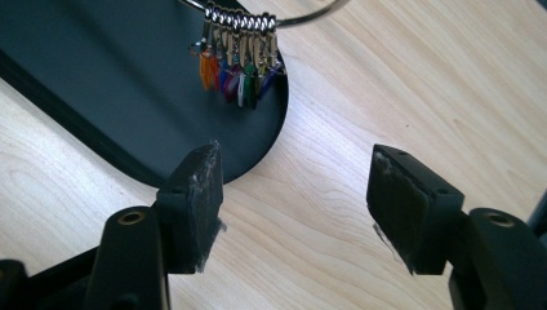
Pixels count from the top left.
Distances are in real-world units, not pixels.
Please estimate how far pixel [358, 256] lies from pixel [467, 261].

About 197 millimetres

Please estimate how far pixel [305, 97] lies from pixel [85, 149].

About 188 millimetres

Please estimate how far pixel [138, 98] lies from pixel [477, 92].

About 328 millimetres

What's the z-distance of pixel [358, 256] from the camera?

About 248 millimetres

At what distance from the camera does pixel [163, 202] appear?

About 69 millimetres

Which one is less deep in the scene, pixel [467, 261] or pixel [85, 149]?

Pixel [467, 261]

